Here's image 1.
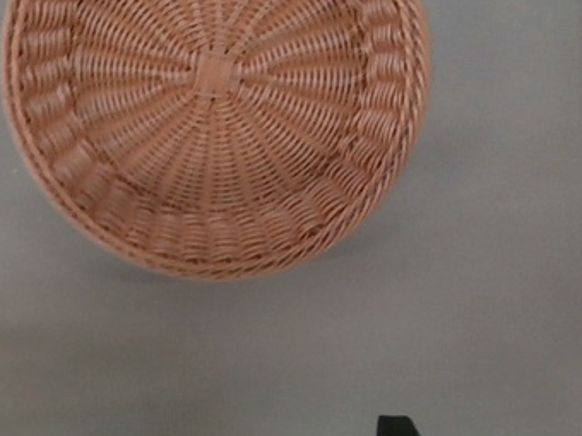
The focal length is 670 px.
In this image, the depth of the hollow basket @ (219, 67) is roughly 48.9 centimetres.
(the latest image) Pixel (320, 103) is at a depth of 50.1 centimetres.
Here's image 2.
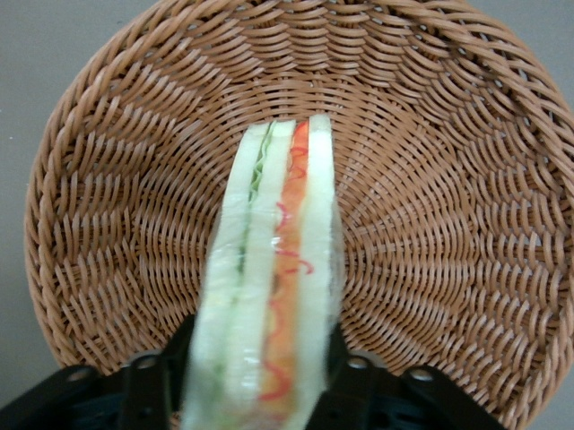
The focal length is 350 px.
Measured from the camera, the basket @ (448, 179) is 20.6 centimetres away.
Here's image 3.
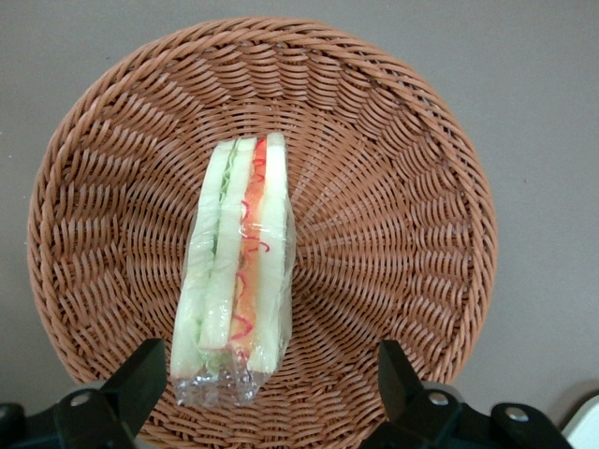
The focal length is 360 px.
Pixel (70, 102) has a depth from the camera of 26.3 centimetres.
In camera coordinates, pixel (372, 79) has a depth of 21.4 centimetres.
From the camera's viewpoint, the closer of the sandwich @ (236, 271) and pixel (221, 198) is the sandwich @ (236, 271).
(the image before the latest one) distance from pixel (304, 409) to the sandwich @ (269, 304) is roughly 3.6 centimetres
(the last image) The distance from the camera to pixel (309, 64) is 22.0 centimetres.
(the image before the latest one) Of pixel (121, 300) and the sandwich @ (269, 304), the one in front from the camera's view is the sandwich @ (269, 304).
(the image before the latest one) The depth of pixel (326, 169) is 16.0 centimetres.
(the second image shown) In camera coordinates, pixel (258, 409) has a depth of 11.1 centimetres.
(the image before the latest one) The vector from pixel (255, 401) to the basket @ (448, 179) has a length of 16.4 centimetres.
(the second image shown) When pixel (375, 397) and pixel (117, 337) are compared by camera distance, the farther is pixel (117, 337).
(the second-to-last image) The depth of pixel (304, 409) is 11.3 centimetres.
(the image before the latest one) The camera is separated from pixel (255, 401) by 11.2 centimetres.
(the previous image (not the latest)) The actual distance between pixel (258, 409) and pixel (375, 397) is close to 3.8 centimetres.
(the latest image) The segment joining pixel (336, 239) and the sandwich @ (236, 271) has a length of 10.8 centimetres.
